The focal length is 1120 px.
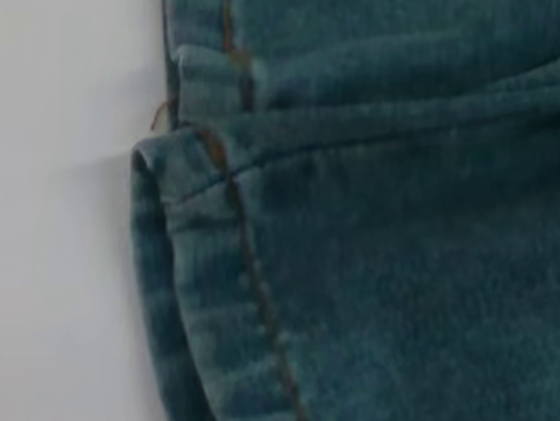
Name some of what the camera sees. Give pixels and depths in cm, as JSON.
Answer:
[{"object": "hems", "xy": [224, 329], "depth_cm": 24.3}]

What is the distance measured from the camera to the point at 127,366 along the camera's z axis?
0.806 feet

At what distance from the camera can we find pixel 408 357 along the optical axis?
0.780 ft

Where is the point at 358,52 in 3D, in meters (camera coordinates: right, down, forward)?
(0.018, -0.037, 0.259)

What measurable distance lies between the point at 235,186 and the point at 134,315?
36 millimetres

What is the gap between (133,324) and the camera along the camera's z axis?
0.25 meters

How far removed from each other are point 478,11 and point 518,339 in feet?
0.26

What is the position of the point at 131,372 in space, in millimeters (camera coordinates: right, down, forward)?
(-32, 35, 245)

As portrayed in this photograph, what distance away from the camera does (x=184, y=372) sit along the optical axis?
244 mm

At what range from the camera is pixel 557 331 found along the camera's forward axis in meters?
0.24

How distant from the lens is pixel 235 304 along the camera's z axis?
9.64 inches

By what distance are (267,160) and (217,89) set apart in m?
0.02

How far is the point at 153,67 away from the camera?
0.27 m

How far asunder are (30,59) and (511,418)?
0.14 metres

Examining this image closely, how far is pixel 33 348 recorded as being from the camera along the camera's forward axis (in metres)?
0.25
